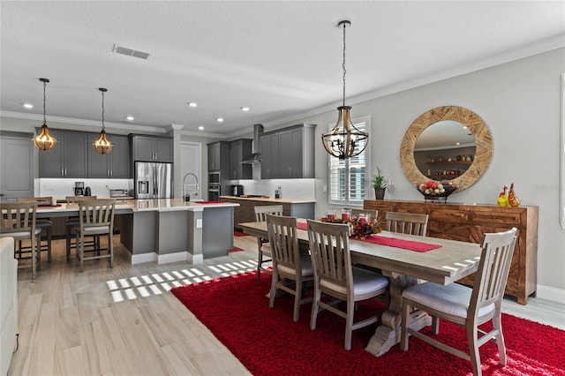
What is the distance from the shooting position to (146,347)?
2.40m

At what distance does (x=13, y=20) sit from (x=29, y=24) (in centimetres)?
11

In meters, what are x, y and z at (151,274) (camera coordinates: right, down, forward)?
(-1.74, 1.15, 4.23)

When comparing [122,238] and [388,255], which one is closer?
[388,255]

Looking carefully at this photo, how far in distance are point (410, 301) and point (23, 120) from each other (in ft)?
26.8

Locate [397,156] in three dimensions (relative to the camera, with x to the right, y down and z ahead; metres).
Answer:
(1.77, -0.48, 4.90)

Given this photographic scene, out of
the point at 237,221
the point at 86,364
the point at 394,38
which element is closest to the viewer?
the point at 86,364

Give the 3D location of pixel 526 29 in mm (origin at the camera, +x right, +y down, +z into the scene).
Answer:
(2393, -1553, 3127)

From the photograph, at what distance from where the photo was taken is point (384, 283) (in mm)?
2539

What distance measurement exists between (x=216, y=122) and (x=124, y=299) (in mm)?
5146

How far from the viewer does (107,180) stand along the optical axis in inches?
314

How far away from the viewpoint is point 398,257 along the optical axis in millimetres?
2213

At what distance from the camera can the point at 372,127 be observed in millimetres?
5285

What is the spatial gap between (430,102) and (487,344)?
320 cm

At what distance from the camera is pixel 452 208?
3734 millimetres

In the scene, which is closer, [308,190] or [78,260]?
[78,260]

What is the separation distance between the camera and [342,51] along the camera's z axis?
3.60 m

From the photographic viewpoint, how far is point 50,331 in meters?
2.63

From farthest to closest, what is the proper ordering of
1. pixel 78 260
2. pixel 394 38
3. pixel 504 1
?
pixel 78 260 > pixel 394 38 > pixel 504 1

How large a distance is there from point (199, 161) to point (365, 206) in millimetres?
5965

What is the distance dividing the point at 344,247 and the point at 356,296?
394 millimetres

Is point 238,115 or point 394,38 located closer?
point 394,38

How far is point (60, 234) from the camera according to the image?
677 cm
